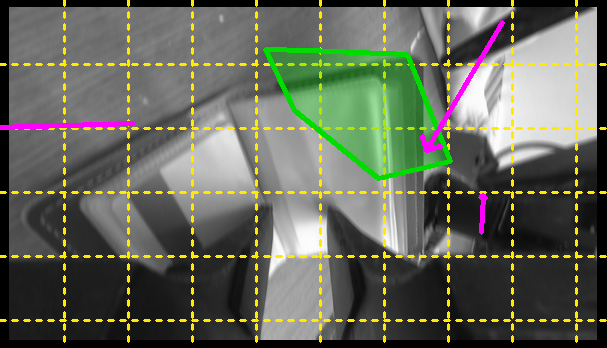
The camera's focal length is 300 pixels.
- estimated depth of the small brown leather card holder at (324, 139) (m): 0.123
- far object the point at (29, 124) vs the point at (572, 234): point at (572, 234)
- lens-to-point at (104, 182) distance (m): 0.094
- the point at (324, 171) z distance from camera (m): 0.132
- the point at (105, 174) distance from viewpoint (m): 0.094
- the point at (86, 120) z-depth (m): 0.092
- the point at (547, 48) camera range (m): 0.457
